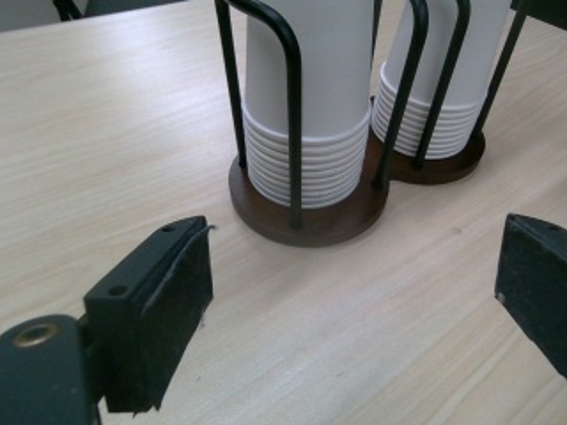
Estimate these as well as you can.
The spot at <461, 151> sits 10.8 inches from the camera.
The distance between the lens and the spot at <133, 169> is 11.1 inches.
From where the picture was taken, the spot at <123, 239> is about 9.4 inches away.
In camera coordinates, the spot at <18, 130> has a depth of 12.3 inches.
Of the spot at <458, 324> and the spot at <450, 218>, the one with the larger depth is the spot at <450, 218>.
